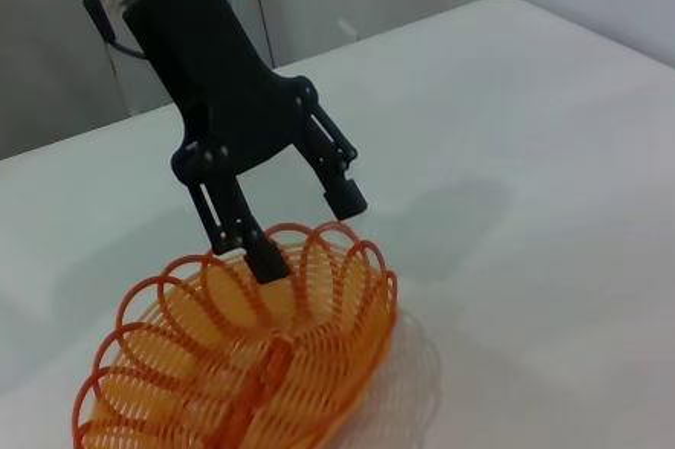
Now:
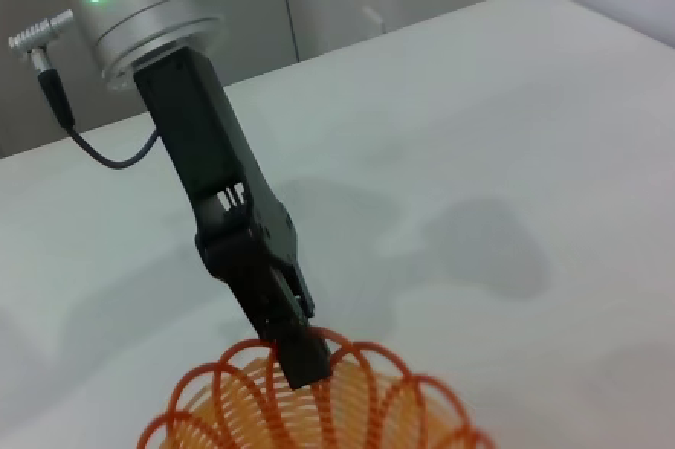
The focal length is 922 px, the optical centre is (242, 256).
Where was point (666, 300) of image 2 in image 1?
[630, 284]
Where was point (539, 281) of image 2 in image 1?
[509, 270]
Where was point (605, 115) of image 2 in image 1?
[571, 113]
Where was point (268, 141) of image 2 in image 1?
hidden
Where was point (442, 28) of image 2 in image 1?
[413, 33]
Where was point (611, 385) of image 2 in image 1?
[579, 365]
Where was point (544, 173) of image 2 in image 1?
[513, 168]
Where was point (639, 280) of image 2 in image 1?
[604, 266]
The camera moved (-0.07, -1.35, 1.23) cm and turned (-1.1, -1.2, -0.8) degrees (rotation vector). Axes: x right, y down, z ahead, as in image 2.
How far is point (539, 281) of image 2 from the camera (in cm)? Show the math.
In image 1: (509, 270)
Lens distortion: small
Corrected for the turn = (509, 270) rotated by (1.1, 1.2, 0.8) degrees = (530, 256)
Shift in y = 256 - 281 = -25 px
Pixels from centre = 256 - 256 = 0 px
Depth = (focal length · move down - pixels from centre · move ahead) / shift = (922 · (-1.35) - 0 · 1.23) / (-25) = (-1244.7 - 0) / (-25) = -1244.7 / (-25) = 49.8 cm
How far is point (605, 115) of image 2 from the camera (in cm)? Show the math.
In image 1: (571, 113)
Lens distortion: small
Corrected for the turn = (571, 113) rotated by (1.1, 1.2, 0.8) degrees = (596, 98)
Shift in y = 98 - 115 = -17 px
Pixels from centre = 98 - 256 = -158 px
Depth = (focal length · move down - pixels from centre · move ahead) / shift = (922 · (-1.35) - (-158) · 1.23) / (-17) = (-1244.7 - (-194.34)) / (-17) = -1050.36 / (-17) = 61.8 cm
